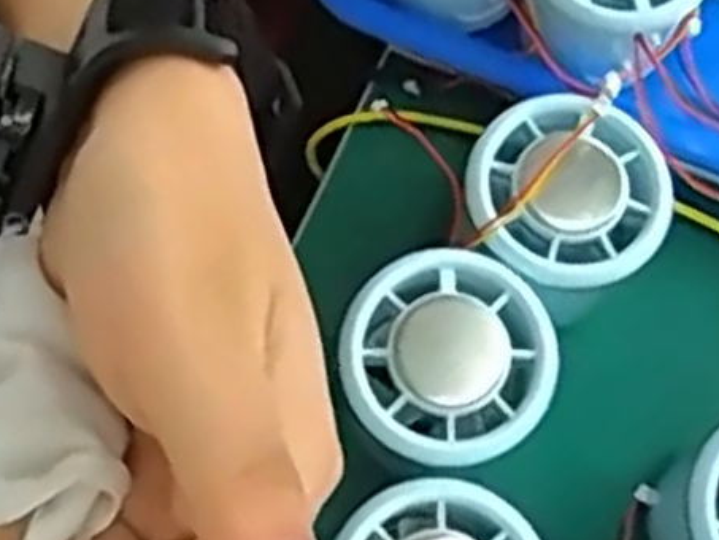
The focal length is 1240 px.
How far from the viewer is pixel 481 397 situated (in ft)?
1.084

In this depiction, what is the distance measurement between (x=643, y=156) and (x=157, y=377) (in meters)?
0.188

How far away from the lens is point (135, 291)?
21.9cm

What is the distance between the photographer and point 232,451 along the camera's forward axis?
0.203 metres

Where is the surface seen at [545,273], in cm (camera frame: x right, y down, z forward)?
(5.2, 0.1, 34.4)

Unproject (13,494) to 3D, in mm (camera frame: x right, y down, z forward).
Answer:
(-65, 41, 235)

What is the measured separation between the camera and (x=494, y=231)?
0.345 meters

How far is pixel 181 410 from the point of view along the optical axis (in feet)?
0.684

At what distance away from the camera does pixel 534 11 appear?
378mm

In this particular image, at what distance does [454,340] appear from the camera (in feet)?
1.092

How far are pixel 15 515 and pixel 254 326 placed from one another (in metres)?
0.060

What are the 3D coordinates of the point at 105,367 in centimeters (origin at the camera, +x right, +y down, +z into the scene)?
(-4.5, 1.7, 22.1)

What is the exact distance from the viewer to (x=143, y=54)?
0.869 feet

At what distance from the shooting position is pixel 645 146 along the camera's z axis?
0.351m

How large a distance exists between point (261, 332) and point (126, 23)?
8.5 centimetres
